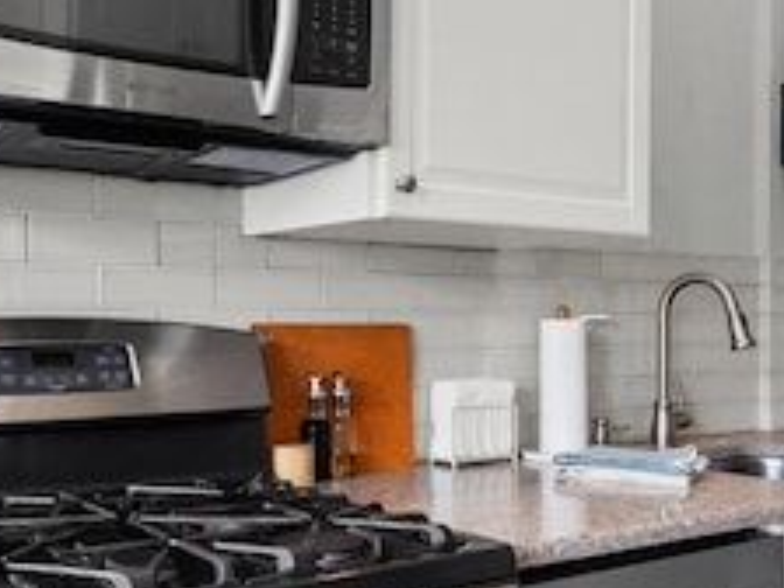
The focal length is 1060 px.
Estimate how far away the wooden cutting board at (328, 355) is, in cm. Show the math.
Edges: (269, 395), (415, 395)
Real size ≈ 29.0 cm
Size in the image = 415 - 269 = 146 px
Distance = focal length × real size / size in the image = 1060 × 29.0 / 146 = 210.5 cm
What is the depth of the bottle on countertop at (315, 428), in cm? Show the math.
Edges: (317, 373), (316, 482)
Real size ≈ 20.7 cm
Size in the image = √((317 - 316)² + (482 - 373)²) = 109 px
Distance = focal length × real size / size in the image = 1060 × 20.7 / 109 = 201.3 cm
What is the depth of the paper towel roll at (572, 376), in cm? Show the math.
Edges: (574, 313), (557, 453)
Real size ≈ 30.4 cm
Size in the image = √((574 - 557)² + (453 - 313)²) = 141 px
Distance = focal length × real size / size in the image = 1060 × 30.4 / 141 = 228.5 cm
